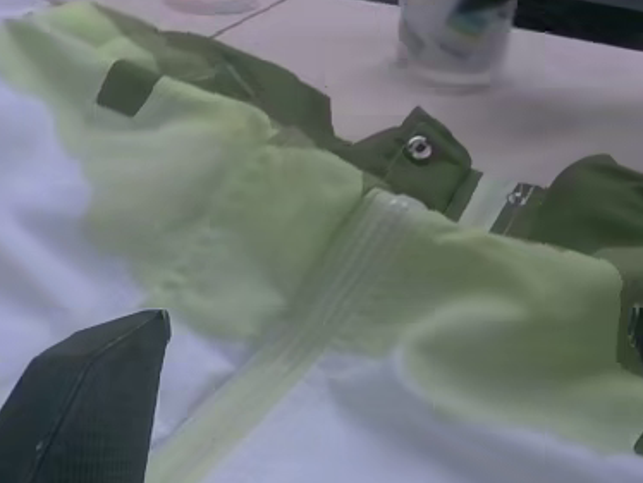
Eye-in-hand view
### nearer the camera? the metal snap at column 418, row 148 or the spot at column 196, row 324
the spot at column 196, row 324

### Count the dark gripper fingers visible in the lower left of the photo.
There is one.

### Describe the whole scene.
A white and pale green fabric item with dark green parts and metal fasteners is spread out on a light surface. A pale, translucent cup-like container stands behind it, and a dark gripper finger shows at the lower left.

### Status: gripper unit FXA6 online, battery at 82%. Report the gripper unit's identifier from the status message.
The gripper unit is FXA6.

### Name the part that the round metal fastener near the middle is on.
On a dark green fabric flap.

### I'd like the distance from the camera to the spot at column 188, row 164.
~281 mm

